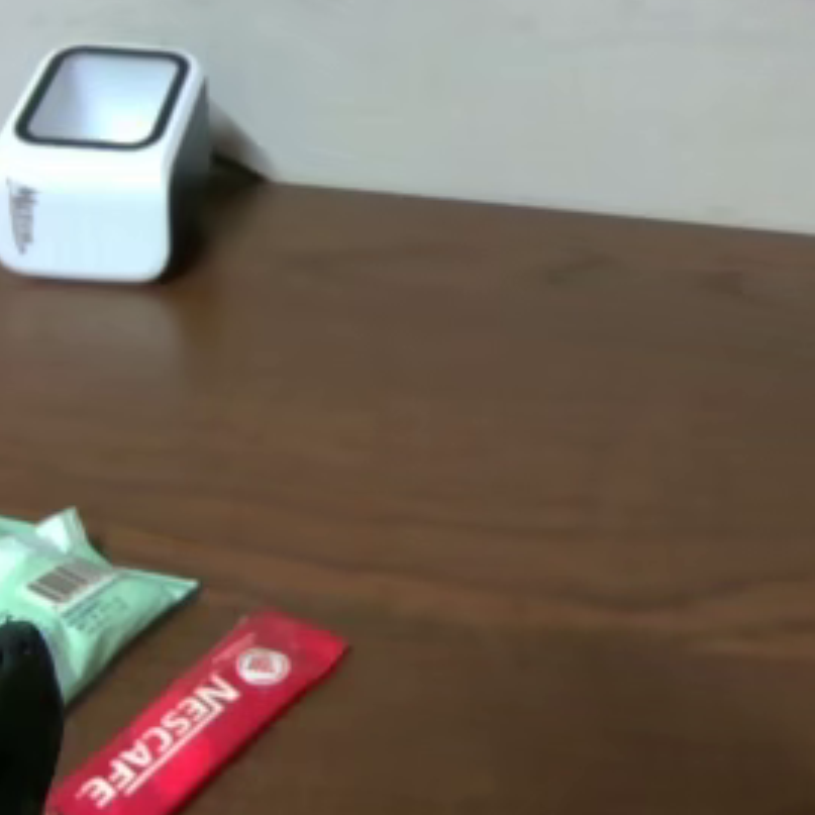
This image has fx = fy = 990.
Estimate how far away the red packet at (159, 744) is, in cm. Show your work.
Real size ≈ 2.4 cm
Edge pixels: (138, 722), (198, 787)
Apparent size = √((198 - 138)² + (787 - 722)²) = 88 px
Distance from the camera = focal length · real size / apparent size = 990 · 2.4 / 88 = 27.0 cm
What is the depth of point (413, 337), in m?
0.47
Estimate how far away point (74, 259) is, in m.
0.47
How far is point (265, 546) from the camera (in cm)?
34.3
